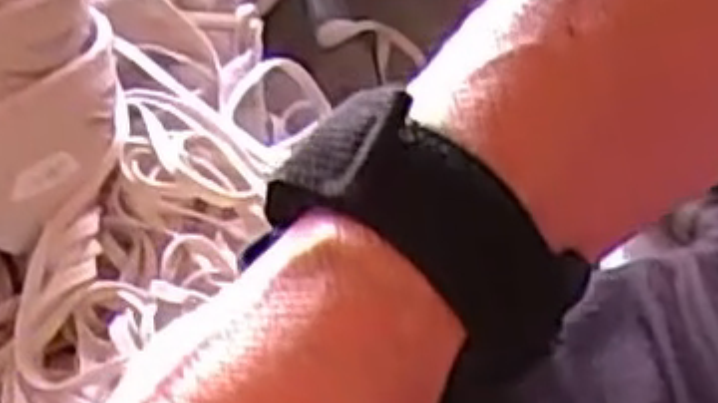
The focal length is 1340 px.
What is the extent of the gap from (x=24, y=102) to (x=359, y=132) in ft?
1.365

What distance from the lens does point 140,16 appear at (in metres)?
0.720

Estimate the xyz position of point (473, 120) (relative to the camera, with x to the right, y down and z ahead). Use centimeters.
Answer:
(2.0, -1.4, 23.4)

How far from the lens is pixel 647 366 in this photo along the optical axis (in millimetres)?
318

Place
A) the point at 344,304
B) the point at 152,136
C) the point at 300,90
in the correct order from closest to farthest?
the point at 344,304 < the point at 152,136 < the point at 300,90

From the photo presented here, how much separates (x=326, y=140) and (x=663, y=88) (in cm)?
6.4

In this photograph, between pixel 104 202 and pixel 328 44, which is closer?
pixel 104 202

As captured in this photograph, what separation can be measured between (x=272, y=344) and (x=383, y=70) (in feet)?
2.256

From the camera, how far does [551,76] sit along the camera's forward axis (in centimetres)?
23.6

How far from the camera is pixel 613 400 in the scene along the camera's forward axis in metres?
0.311

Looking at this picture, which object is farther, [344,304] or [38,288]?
[38,288]

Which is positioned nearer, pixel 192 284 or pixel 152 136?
pixel 192 284

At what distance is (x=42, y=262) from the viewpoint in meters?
0.633

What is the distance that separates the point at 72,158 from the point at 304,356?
1.476 feet

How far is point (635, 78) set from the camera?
24.3 centimetres

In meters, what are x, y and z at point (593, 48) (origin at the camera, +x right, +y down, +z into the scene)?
(0.041, -0.027, 0.238)

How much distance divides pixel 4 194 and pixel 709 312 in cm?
38.9

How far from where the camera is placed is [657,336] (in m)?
0.326

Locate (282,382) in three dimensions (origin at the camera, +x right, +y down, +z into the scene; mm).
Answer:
(-12, 29, 216)

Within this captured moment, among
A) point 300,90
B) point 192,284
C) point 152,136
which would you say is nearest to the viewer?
point 192,284

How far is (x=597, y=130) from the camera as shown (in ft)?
0.804

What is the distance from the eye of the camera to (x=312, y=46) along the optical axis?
2.802ft
